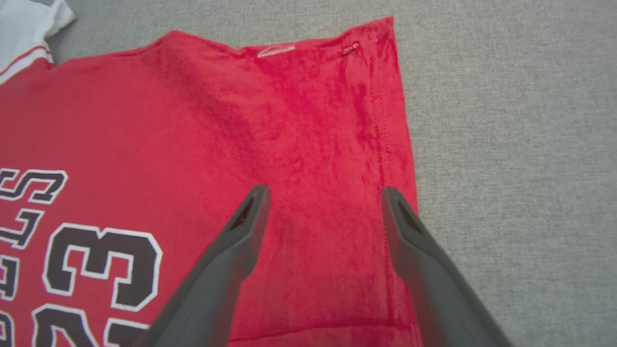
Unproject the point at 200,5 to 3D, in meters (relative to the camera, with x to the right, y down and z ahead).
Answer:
(-0.085, -0.132, 0.215)

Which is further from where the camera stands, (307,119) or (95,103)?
(95,103)

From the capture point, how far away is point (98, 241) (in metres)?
0.169

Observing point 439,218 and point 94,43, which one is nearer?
point 439,218

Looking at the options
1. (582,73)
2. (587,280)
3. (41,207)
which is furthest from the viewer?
(41,207)

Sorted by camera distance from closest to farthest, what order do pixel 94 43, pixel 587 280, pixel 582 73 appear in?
pixel 587 280
pixel 582 73
pixel 94 43

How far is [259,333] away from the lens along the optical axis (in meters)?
0.142

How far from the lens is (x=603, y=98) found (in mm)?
150

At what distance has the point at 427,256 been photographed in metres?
0.073

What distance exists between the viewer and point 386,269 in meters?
0.140

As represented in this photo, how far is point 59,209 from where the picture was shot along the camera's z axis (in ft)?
0.586

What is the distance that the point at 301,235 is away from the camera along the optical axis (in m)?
0.150

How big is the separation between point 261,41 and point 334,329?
0.183m

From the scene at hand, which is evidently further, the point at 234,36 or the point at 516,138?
the point at 234,36

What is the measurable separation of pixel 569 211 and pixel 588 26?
0.125 m

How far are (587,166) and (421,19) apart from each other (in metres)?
0.129

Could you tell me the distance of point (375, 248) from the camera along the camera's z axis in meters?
0.143

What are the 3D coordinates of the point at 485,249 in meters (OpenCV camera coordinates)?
(0.089, 0.038, 0.138)

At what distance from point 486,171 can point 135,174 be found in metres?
0.206

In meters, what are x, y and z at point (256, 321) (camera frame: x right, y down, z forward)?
(-0.026, 0.075, 0.143)

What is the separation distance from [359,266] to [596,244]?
4.67 inches

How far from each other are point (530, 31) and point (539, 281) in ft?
0.493

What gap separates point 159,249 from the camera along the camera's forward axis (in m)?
0.161
